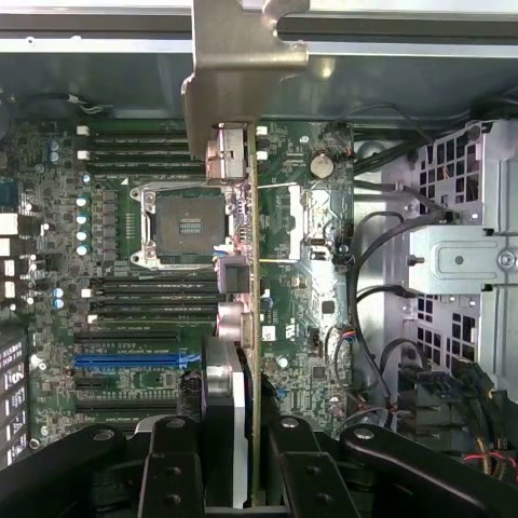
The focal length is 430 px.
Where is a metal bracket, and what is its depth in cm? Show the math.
Pixel: (453, 259)
Endpoints: (469, 226), (469, 294)
Span in the image = 294 - 226 = 68 px
True span ~ 4.8 cm
Distance from the camera = focal length * true span / span in the image = 430 * 4.8 / 68 = 30.4 cm
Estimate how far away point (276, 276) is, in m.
0.370
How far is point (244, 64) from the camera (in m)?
0.096
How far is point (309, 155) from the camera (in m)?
0.366
